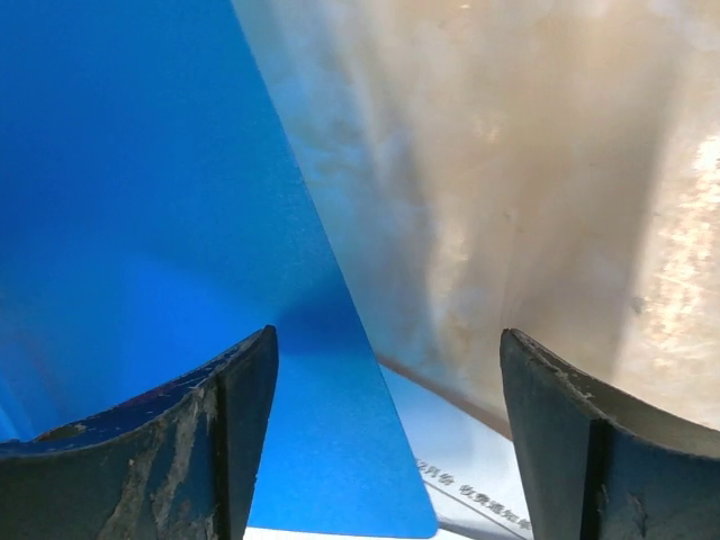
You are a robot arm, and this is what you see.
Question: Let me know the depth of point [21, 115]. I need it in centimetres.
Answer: approx. 20.1 cm

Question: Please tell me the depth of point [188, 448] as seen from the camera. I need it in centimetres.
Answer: approx. 8.7 cm

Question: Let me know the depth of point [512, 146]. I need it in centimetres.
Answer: approx. 13.1 cm

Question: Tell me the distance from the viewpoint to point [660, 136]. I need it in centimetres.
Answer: approx. 11.6 cm

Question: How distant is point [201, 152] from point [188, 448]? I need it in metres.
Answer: approx. 0.114 m

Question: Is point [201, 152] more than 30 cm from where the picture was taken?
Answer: no

